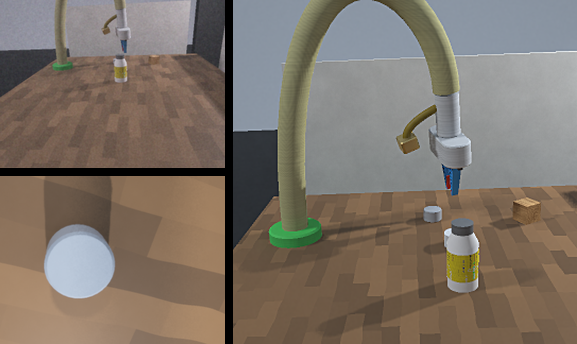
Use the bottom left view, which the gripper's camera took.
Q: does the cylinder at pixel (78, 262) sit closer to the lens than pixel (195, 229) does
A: yes
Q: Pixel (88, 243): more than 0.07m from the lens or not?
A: yes
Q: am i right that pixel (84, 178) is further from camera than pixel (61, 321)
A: no
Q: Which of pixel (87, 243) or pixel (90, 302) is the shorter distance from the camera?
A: pixel (87, 243)
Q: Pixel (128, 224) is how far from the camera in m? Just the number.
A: 0.146
